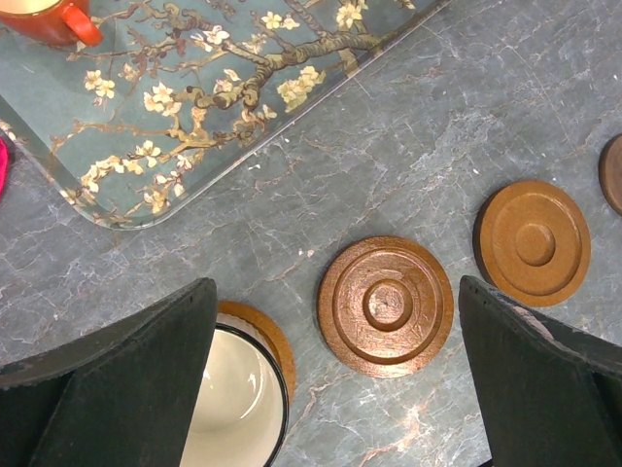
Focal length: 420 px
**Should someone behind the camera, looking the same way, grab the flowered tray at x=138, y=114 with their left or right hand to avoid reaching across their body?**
left

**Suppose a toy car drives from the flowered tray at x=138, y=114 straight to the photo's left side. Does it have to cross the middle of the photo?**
no

